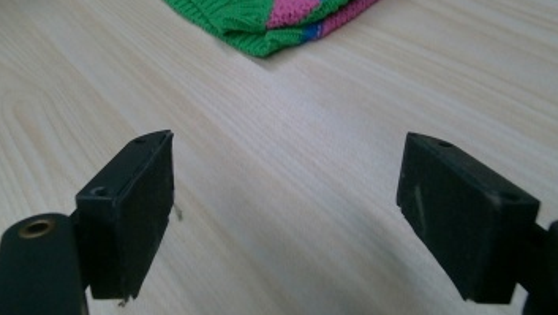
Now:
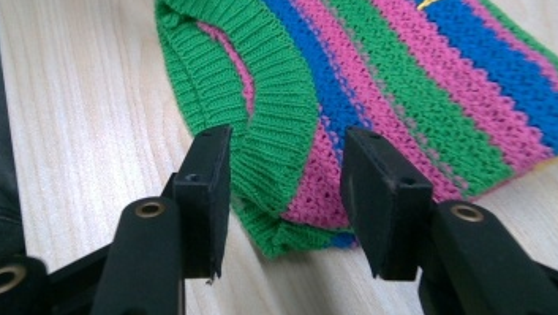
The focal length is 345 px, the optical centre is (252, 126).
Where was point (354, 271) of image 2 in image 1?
hidden
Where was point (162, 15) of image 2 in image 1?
moved
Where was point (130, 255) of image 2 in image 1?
on the gripper
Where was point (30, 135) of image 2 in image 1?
out of view
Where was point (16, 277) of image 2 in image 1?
on the gripper
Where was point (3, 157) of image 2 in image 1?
out of view
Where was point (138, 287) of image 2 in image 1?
on the gripper
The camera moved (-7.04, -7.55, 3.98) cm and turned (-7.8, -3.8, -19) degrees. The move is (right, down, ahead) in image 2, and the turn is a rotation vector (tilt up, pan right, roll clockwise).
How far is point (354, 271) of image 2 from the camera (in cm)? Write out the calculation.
Same point in image 1: hidden, so can't triangulate
Depth by eye: about 11.6 cm
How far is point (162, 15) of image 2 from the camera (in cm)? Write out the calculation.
Same point in image 1: it moved, so can't triangulate
Depth by eye: about 16.8 cm
